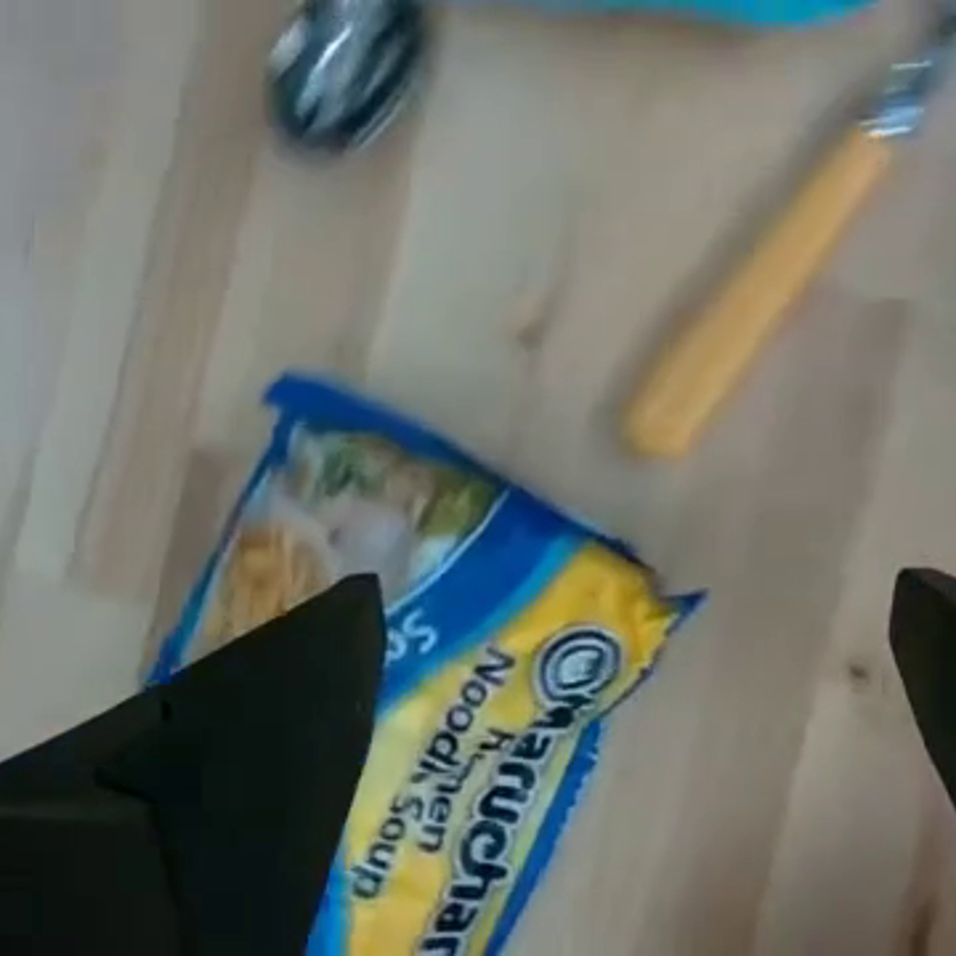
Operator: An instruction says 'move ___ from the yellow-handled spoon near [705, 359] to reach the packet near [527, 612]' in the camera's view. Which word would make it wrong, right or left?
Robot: Right.
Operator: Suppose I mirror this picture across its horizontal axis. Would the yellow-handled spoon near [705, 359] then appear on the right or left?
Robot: Right.
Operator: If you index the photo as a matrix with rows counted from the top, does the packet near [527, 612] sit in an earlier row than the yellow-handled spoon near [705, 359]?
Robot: No.
